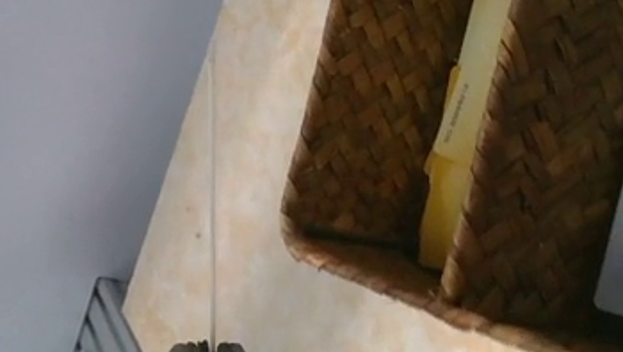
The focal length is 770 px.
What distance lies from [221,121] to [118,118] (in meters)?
0.132

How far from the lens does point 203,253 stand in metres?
0.530

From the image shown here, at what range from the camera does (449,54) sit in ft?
1.133

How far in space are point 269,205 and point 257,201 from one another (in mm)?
15

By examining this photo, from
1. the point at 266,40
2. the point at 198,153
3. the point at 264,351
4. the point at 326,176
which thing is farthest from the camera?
the point at 198,153

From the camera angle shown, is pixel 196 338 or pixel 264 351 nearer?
pixel 264 351

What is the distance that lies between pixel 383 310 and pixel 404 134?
8.7 centimetres

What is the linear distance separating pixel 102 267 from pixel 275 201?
27.9 centimetres

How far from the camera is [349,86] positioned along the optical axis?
1.036 feet

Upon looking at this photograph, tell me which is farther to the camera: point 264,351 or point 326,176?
point 264,351

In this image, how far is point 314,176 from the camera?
12.20 inches

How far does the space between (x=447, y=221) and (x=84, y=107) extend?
0.387 meters

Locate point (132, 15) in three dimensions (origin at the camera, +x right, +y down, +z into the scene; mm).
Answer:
(-140, -125, 602)

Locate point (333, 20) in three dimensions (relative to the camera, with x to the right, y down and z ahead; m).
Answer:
(0.007, -0.059, 0.306)

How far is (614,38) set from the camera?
25.3 centimetres

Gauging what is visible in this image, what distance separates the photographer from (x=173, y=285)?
0.560 meters

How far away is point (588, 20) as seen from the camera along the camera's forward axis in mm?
246

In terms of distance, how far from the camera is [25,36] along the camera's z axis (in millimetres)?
569

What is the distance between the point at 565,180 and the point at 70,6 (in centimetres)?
43.7

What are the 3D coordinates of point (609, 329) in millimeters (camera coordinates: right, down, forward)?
(97, 51, 259)

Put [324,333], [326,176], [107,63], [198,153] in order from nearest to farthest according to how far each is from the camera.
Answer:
[326,176] → [324,333] → [198,153] → [107,63]

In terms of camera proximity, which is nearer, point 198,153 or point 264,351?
point 264,351

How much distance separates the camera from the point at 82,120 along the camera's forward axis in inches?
24.24
